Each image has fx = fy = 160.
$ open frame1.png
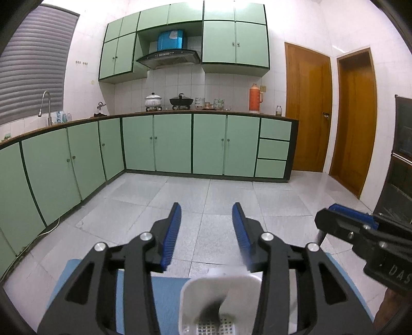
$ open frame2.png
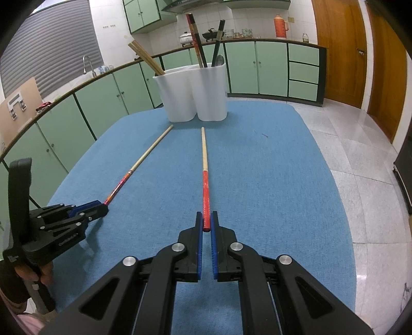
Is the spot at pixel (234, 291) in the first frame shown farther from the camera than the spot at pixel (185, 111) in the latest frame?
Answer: No.
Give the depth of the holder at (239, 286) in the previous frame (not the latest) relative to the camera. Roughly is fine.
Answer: About 0.1 m.
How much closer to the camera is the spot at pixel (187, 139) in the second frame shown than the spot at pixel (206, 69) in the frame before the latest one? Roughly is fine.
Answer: 1.4 m.
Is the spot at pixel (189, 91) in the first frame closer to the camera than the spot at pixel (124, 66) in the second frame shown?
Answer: No.
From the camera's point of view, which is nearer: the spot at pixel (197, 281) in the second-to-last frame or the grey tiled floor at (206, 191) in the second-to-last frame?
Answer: The spot at pixel (197, 281) in the second-to-last frame.
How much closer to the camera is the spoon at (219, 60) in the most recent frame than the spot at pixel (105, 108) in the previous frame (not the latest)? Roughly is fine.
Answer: 1.7 m.
